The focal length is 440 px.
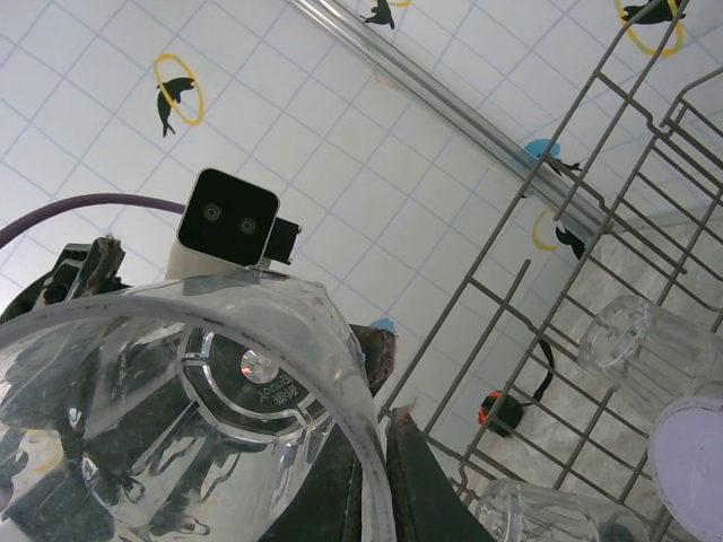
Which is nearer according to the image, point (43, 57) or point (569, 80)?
point (569, 80)

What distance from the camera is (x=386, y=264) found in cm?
71.0

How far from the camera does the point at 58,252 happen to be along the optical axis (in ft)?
2.104

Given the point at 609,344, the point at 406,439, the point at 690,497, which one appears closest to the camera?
the point at 406,439

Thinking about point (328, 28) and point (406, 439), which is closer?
point (406, 439)

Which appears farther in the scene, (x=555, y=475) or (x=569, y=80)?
(x=569, y=80)

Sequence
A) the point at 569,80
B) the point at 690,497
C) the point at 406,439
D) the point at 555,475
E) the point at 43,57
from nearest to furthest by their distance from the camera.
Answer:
the point at 406,439
the point at 690,497
the point at 555,475
the point at 569,80
the point at 43,57

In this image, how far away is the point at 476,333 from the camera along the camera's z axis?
72.9cm

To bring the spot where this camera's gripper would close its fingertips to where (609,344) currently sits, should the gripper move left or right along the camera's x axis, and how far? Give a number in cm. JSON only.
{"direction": "right", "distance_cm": 17.7}

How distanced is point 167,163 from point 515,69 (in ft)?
1.673

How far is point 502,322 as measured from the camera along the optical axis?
735 mm

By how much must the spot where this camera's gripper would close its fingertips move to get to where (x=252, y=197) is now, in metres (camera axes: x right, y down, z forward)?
(-0.058, -0.072, 0.124)

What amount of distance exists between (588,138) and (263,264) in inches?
21.04

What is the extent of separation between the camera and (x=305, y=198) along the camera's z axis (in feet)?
2.273

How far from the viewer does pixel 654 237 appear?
578mm

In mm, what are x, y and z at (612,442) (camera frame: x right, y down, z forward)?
(244, 168, 432)

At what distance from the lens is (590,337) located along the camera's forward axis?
0.349 m

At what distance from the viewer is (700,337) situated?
0.306 m

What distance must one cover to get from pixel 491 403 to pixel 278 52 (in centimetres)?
60.9

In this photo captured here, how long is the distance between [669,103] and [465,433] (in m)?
0.539

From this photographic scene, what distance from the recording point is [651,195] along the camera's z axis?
23.87 inches

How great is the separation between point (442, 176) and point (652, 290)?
1.132ft

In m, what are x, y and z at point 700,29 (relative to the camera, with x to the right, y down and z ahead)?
(0.289, -0.209, 0.378)

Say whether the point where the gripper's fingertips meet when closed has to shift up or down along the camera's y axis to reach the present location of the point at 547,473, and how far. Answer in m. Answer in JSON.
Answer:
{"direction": "down", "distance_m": 0.187}

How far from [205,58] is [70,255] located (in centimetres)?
61.3

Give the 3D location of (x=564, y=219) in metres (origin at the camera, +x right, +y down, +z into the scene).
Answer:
(0.336, -0.088, 0.746)

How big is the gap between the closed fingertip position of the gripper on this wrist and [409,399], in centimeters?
64.6
